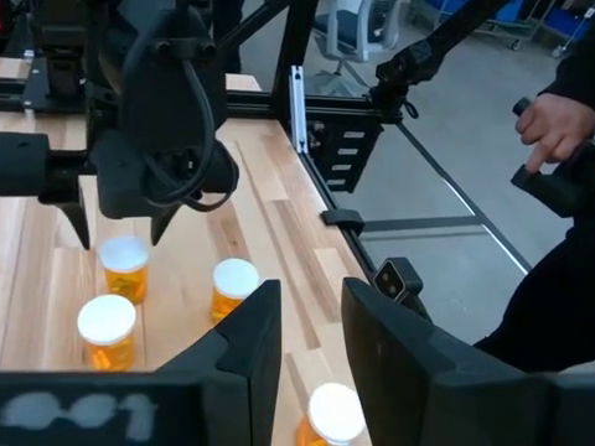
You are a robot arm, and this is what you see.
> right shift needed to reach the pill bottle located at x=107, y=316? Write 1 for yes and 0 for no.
0
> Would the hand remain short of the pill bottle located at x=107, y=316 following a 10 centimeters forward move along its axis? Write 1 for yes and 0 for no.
1
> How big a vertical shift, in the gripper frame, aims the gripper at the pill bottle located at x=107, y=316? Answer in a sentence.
The vertical component of the pill bottle located at x=107, y=316's offset from the gripper axis, in the wrist image, is 12.8 centimeters down.
